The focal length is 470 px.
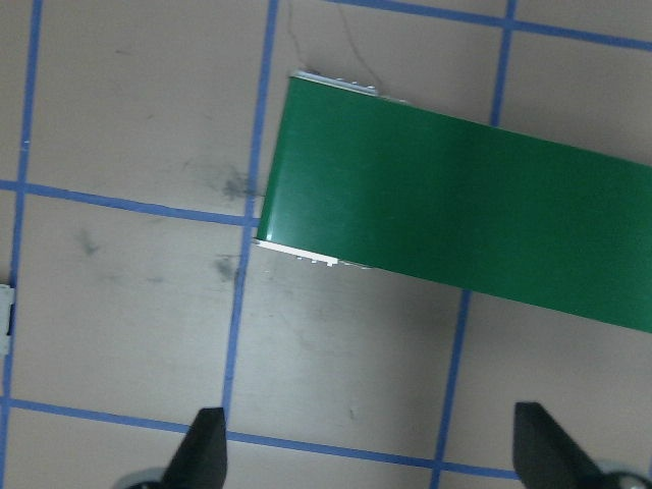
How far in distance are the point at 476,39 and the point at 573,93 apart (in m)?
0.116

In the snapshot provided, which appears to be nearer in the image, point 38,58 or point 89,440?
point 38,58

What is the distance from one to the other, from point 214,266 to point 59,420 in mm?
245

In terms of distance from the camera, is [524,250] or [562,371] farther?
[562,371]

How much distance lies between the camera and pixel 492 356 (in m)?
0.515

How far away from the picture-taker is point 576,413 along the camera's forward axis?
521 millimetres

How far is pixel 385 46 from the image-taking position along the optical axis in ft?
1.595

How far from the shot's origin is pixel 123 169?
1.625ft

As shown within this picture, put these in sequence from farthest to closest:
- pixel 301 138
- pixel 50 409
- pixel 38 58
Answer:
pixel 50 409, pixel 38 58, pixel 301 138

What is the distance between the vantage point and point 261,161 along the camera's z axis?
0.495 meters

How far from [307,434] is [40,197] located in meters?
0.384

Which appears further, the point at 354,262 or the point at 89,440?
the point at 89,440

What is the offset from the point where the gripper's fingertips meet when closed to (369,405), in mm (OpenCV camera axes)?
(31, 120, 359)

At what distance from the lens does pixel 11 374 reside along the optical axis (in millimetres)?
514

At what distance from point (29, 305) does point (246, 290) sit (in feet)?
0.771

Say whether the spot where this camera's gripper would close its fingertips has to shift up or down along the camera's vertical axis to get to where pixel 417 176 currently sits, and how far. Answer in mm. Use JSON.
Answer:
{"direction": "up", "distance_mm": 119}

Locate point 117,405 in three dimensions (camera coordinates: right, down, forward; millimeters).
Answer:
(-234, 179, 518)

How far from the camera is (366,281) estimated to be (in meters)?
0.507

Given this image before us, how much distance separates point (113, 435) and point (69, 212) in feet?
0.819

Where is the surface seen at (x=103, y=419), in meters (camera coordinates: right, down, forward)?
(-0.251, 0.194, 0.519)

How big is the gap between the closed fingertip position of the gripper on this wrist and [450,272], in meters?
0.293

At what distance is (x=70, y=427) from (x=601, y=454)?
0.592 metres

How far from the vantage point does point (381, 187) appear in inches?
16.87

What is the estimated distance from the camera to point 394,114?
0.423m

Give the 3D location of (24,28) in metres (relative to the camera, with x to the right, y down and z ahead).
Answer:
(-0.315, -0.223, 0.483)

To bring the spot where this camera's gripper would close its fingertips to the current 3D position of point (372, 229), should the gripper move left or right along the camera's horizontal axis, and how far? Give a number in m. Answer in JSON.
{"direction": "right", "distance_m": 0.026}

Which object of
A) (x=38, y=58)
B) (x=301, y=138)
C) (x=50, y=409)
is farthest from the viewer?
(x=50, y=409)
